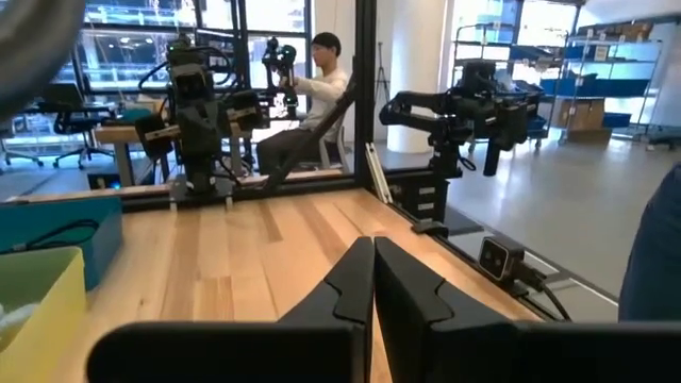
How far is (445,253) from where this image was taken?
1.712 ft

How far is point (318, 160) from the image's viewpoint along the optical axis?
2528mm

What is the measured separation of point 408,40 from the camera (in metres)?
4.137

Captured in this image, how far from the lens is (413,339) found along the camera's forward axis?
6.7 cm

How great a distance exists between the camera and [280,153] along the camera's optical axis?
8.253 ft

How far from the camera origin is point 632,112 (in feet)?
15.868

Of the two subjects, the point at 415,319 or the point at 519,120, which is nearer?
the point at 415,319

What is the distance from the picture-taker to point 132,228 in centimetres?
61.2

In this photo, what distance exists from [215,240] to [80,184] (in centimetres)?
367.4

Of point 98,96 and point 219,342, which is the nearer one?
point 219,342

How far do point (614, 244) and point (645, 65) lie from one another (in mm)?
3765

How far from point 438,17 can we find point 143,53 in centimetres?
362.9

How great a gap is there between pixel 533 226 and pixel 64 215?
114.37 inches

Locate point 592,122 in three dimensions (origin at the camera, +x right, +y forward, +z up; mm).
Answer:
(3603, 4930, 1047)

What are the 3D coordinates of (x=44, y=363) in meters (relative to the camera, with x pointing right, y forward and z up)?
(-0.261, 0.299, -0.147)

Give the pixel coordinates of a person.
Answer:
(318, 79)

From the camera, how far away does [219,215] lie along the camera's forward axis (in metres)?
0.665

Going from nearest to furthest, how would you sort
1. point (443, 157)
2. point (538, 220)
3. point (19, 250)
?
point (19, 250) < point (443, 157) < point (538, 220)
